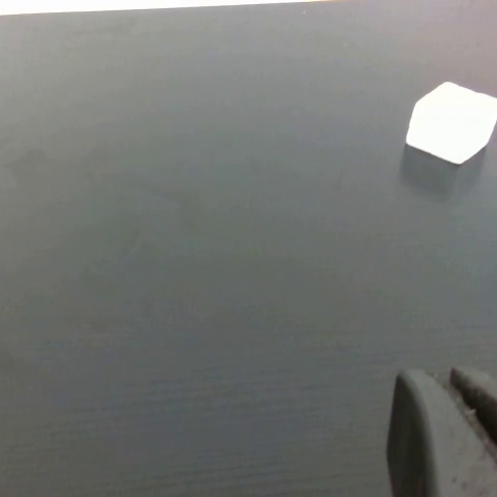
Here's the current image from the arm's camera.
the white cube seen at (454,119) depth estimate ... 35.0cm
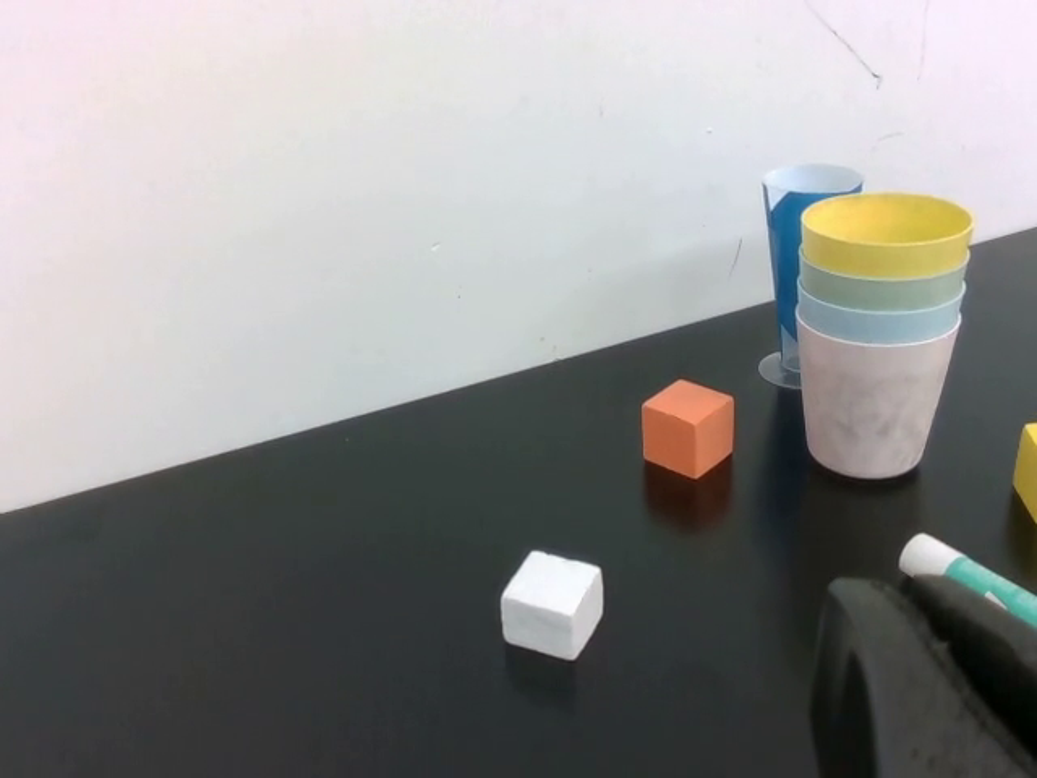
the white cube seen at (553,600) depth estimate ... 42.6cm
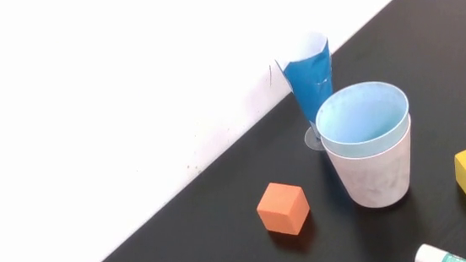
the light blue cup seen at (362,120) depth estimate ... 49.0cm
